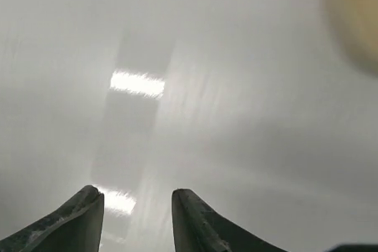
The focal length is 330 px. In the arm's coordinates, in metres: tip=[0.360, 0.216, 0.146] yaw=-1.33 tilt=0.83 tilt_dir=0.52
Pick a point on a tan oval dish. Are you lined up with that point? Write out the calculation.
Tan oval dish: at (371, 17)
Going straight down, the gripper lands at: (184, 162)
Offset right in the image ~ 0.132 m
Offset up in the image ~ 0.110 m
Image right, in the arm's axes = (cos(yaw), sin(yaw)) = (cos(-1.33), sin(-1.33)) = (0.238, -0.971)
Image up, in the arm's axes = (-sin(yaw), cos(yaw)) = (0.971, 0.238)
Move = offset right * image right + offset up * image up = 0.132 * (0.238, -0.971) + 0.110 * (0.971, 0.238) = (0.138, -0.102) m
Goal = tip + move = (0.360, 0.216) + (0.138, -0.102) = (0.498, 0.114) m
Distance to move = sqrt(0.138**2 + (-0.102)**2) = 0.172 m
Lined up (within 0.02 m)? 0.172 >= 0.02, so no
